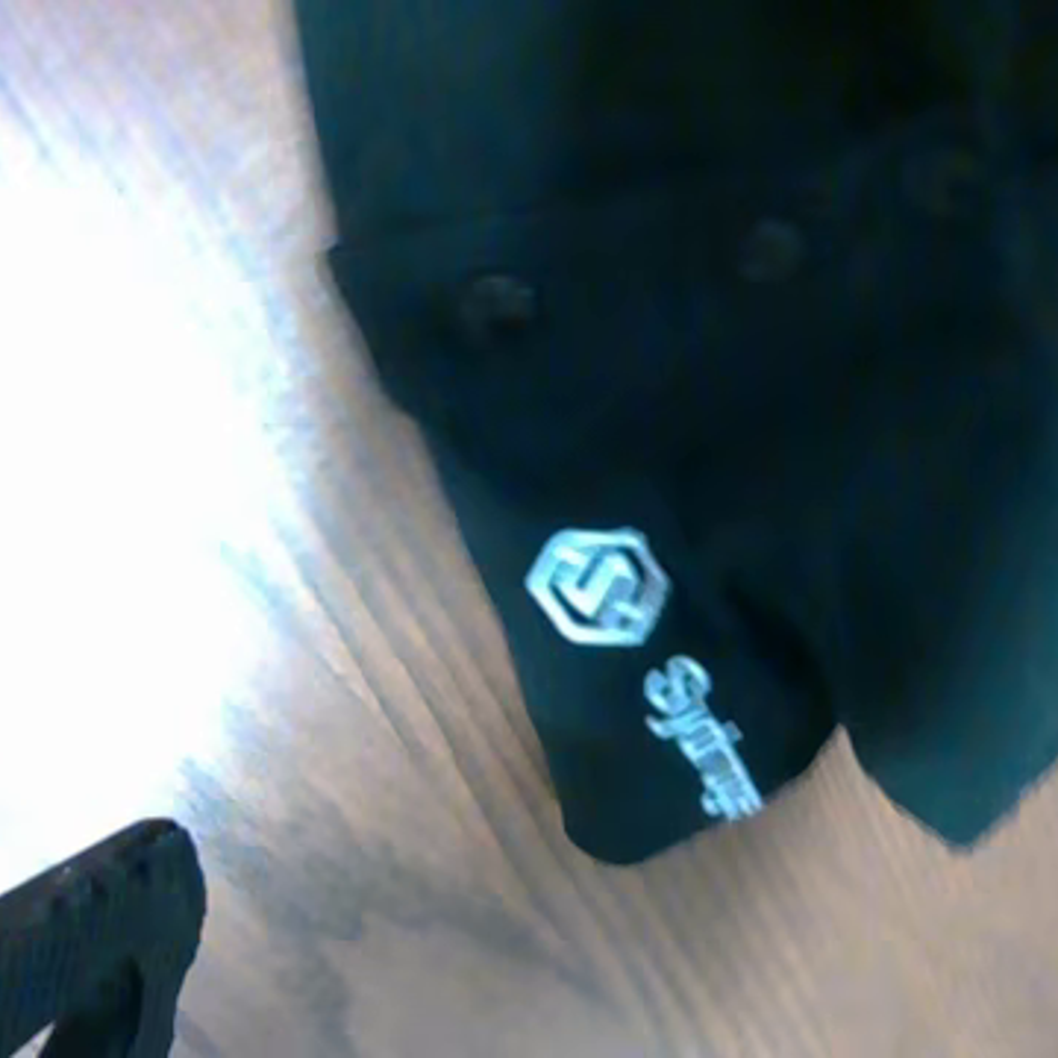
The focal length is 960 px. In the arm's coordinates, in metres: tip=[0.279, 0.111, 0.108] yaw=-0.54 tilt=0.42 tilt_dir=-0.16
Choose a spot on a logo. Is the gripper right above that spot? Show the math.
Logo: at (595, 583)
Going straight down, the gripper lands at: (430, 531)
Offset right in the picture ≈ 0.023 m
Offset up in the picture ≈ -0.001 m
Picture right, in the arm's axes = (cos(yaw), sin(yaw)) = (cos(-0.54), sin(-0.54)) = (0.858, -0.514)
Picture up, in the arm's axes = (-sin(yaw), cos(yaw)) = (0.514, 0.858)
Move = offset right * picture right + offset up * picture up = 0.023 * (0.858, -0.514) + (-0.001) * (0.514, 0.858) = (0.019, -0.013) m
Target = tip + move = (0.279, 0.111) + (0.019, -0.013) = (0.298, 0.098) m
Length of the move = sqrt(0.019^2 + (-0.013)^2) = 0.023 m
Lined up (within 0.02 m)? 0.023 >= 0.02, so no
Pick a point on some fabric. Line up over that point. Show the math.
Fabric: at (830, 371)
Going straight down, the gripper lands at: (430, 531)
Offset right in the picture ≈ 0.069 m
Offset up in the picture ≈ 0.034 m
Picture right, in the arm's axes = (cos(yaw), sin(yaw)) = (cos(-0.54), sin(-0.54)) = (0.858, -0.514)
Picture up, in the arm's axes = (-sin(yaw), cos(yaw)) = (0.514, 0.858)
Move = offset right * picture right + offset up * picture up = 0.069 * (0.858, -0.514) + 0.034 * (0.514, 0.858) = (0.077, -0.006) m
Target = tip + move = (0.279, 0.111) + (0.077, -0.006) = (0.356, 0.105) m
Length of the move = sqrt(0.077^2 + (-0.006)^2) = 0.077 m
Already lined up (within 0.02 m)? 0.077 >= 0.02, so no
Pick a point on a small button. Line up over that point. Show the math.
Small button: at (498, 298)
Going straight down, the gripper lands at: (430, 531)
Offset right in the picture ≈ 0.010 m
Offset up in the picture ≈ 0.048 m
Picture right, in the arm's axes = (cos(yaw), sin(yaw)) = (cos(-0.54), sin(-0.54)) = (0.858, -0.514)
Picture up, in the arm's axes = (-sin(yaw), cos(yaw)) = (0.514, 0.858)
Move = offset right * picture right + offset up * picture up = 0.010 * (0.858, -0.514) + 0.048 * (0.514, 0.858) = (0.033, 0.036) m
Target = tip + move = (0.279, 0.111) + (0.033, 0.036) = (0.312, 0.147) m
Length of the move = sqrt(0.033^2 + 0.036^2) = 0.049 m
Already lined up (within 0.02 m)? 0.049 >= 0.02, so no
